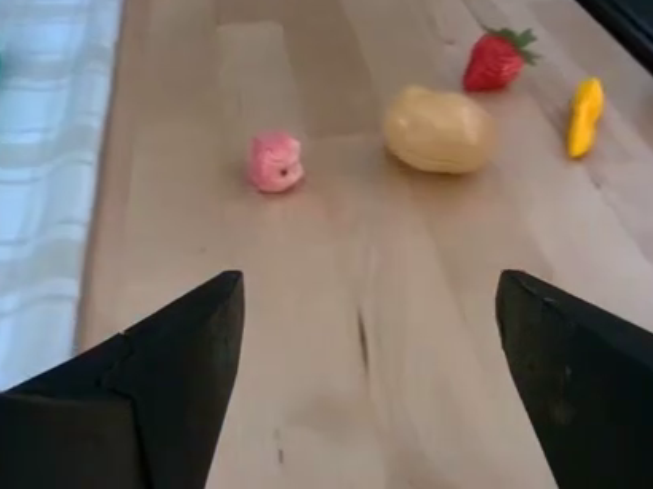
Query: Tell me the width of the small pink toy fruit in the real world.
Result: 0.024m.
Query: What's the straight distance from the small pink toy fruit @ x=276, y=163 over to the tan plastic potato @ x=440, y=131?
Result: 0.079m.
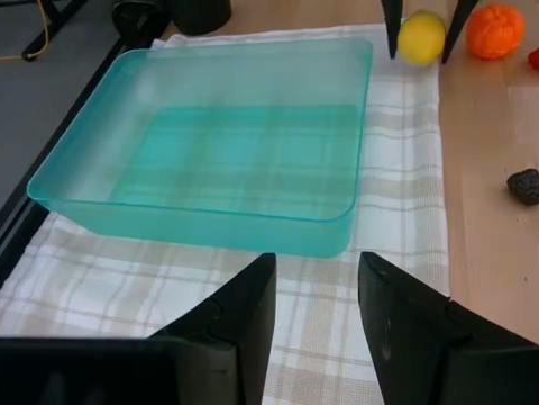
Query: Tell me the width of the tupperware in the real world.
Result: 0.258m.
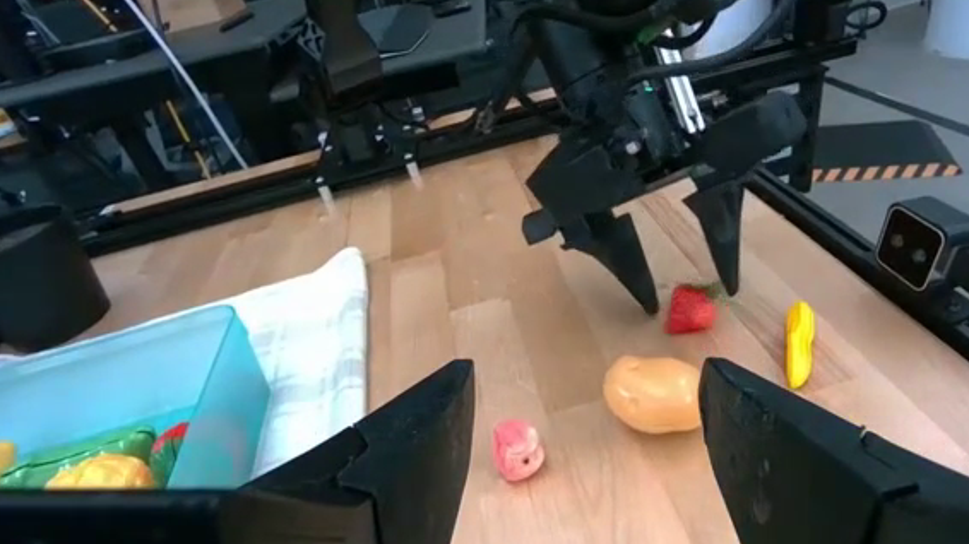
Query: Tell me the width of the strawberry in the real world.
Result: 0.030m.
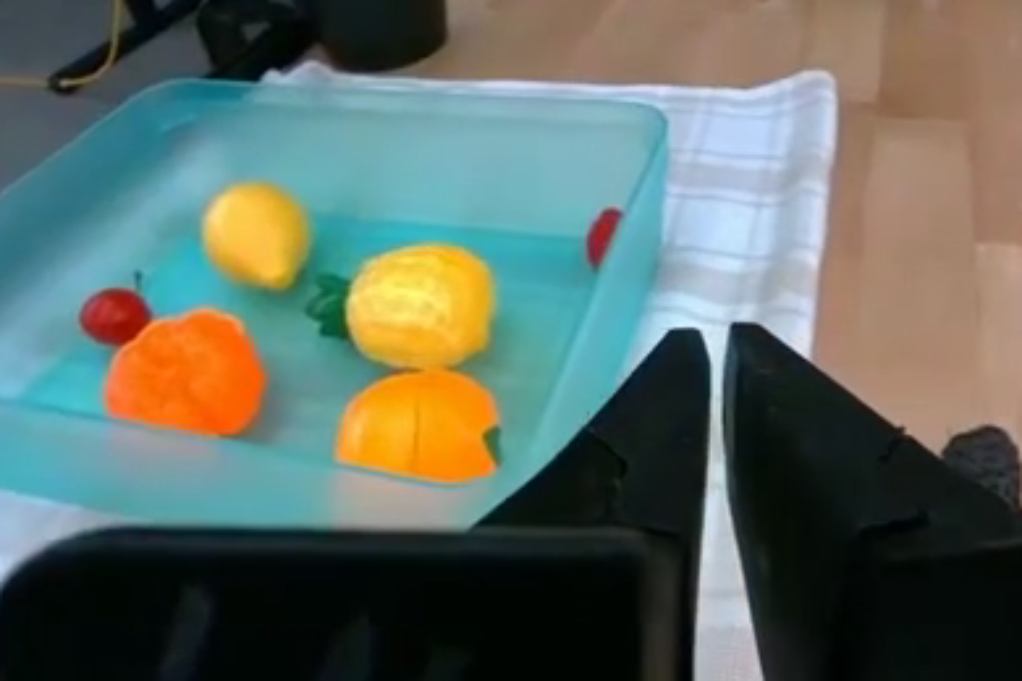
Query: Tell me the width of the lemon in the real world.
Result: 0.043m.
